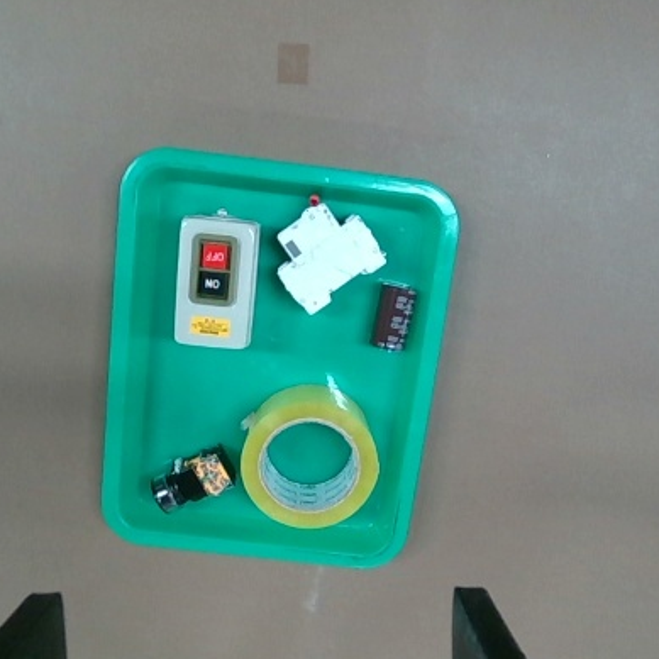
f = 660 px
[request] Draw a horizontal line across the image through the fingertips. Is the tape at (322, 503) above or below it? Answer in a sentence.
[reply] The tape at (322, 503) appears above the fingertips in the image.
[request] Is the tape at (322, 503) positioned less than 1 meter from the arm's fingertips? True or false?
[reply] true
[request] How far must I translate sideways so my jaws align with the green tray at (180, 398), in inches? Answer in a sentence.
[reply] The off-center distance of the green tray at (180, 398) from the gripper centerline is 3.8 inches to the left.
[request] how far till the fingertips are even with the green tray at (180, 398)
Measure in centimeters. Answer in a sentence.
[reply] To be level with the green tray at (180, 398), the gripper must still advance 40.4 centimeters.
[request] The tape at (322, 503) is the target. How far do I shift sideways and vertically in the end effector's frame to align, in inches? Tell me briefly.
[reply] You'd move 1.0 inches to the right and 3.8 inches down.
